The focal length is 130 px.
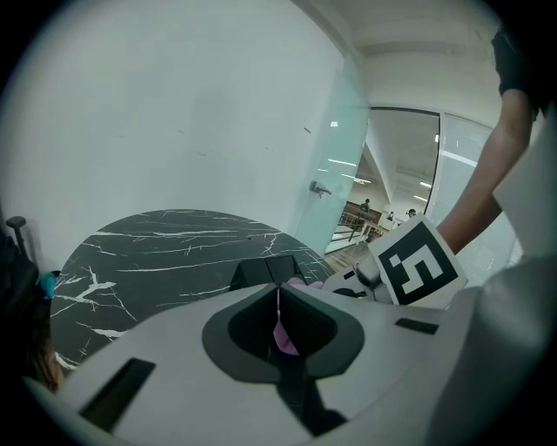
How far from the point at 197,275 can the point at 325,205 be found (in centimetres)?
128.7

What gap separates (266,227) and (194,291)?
1.588 feet

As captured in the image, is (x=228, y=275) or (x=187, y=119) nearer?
(x=228, y=275)

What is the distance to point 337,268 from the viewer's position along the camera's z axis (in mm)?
1957

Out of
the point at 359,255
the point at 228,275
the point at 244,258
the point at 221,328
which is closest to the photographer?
the point at 221,328

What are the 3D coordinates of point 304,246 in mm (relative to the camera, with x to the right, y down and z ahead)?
(124, 116, 597)

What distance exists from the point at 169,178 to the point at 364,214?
4.360 meters

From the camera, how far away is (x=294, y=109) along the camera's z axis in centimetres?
74.7

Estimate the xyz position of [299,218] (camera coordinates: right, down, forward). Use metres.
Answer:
(0.198, -0.026, 1.147)

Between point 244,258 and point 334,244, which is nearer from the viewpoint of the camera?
point 244,258

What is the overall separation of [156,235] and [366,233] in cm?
449.4

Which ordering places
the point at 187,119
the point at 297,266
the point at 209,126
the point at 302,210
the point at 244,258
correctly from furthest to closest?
1. the point at 302,210
2. the point at 209,126
3. the point at 187,119
4. the point at 244,258
5. the point at 297,266

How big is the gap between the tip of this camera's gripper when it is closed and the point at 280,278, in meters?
0.120

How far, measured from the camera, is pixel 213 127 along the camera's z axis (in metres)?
0.531

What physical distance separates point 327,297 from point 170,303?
26.0 centimetres

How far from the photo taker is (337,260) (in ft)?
7.419

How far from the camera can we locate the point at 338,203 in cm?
146.5

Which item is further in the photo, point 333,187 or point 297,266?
point 333,187

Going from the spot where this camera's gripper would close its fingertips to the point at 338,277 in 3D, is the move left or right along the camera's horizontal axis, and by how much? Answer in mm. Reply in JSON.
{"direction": "right", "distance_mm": 73}

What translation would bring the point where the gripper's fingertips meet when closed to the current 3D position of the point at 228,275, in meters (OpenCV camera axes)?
(-0.127, 0.079, 0.185)

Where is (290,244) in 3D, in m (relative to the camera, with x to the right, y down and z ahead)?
(0.057, 0.103, 0.571)

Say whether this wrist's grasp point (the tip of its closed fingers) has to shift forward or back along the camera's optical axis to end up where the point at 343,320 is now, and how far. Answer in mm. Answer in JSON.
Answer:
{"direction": "back", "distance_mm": 53}

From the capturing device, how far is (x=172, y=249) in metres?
0.298

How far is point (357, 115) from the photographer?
1.119 m

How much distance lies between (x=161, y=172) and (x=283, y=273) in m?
0.665

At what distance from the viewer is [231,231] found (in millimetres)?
522

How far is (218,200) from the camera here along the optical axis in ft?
2.228
